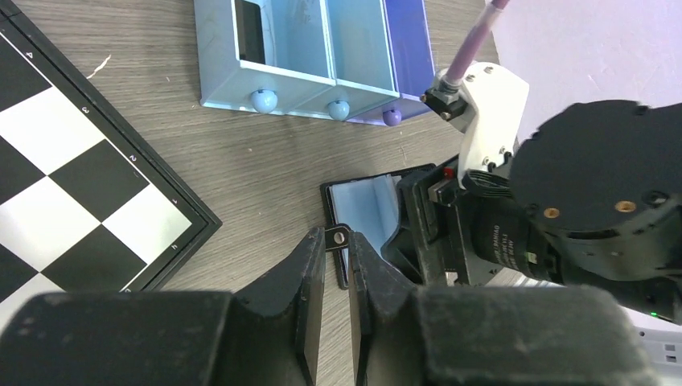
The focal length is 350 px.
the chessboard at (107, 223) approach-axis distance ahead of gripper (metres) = 0.032
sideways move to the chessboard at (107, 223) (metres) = 0.130 left
